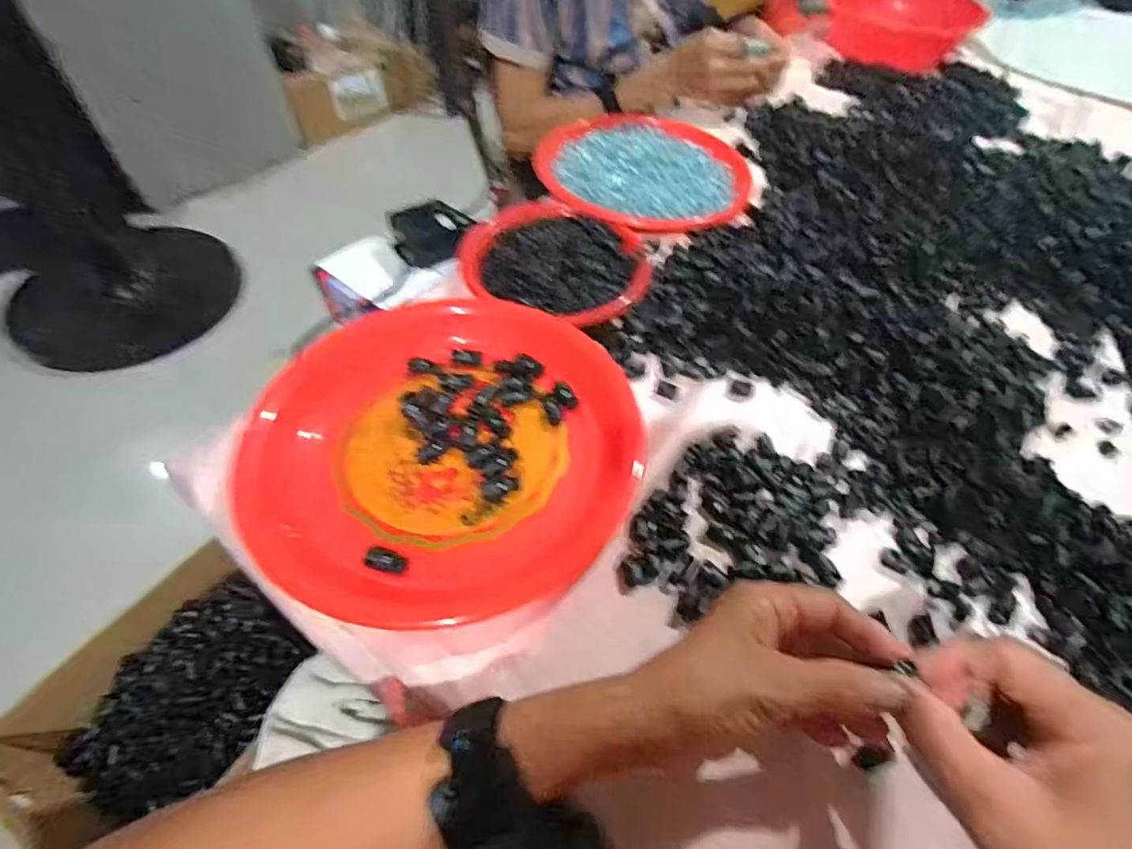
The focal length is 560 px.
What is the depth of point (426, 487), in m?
0.378
